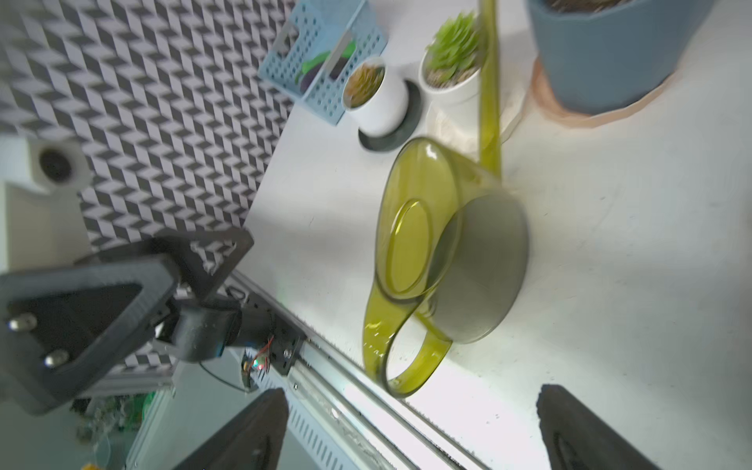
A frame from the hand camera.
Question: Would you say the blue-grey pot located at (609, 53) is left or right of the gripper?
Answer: right

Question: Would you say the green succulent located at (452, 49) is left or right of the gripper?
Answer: right

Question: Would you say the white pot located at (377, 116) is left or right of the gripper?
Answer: left

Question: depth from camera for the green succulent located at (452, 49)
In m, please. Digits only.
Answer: 0.261

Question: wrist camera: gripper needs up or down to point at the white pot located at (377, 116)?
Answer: up

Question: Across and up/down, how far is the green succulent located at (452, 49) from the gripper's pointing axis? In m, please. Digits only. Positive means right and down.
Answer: [0.057, -0.133]

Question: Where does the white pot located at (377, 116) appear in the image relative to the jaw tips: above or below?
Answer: above

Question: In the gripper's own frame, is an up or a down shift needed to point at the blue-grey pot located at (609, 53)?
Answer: up

